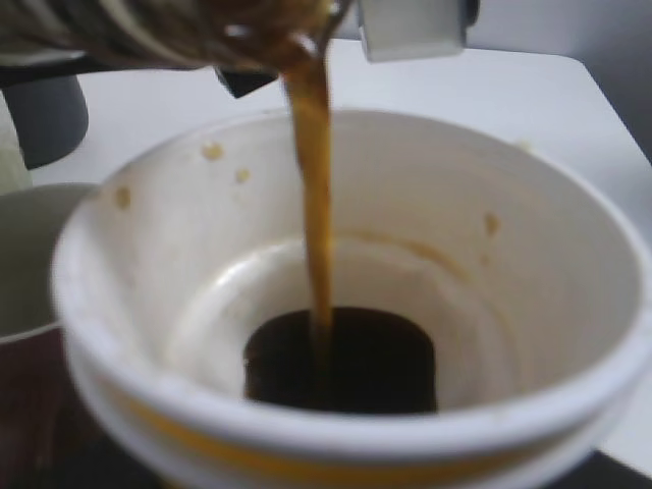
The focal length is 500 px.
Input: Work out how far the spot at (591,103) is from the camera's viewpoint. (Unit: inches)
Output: The depth of the spot at (591,103) is 18.7 inches.
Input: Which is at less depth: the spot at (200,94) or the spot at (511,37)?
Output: Out of the spot at (200,94) and the spot at (511,37), closest to the camera is the spot at (200,94).
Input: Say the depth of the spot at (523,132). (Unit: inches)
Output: In camera coordinates, the spot at (523,132) has a depth of 16.7 inches.
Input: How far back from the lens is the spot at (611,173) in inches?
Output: In this image, the depth of the spot at (611,173) is roughly 15.0 inches.
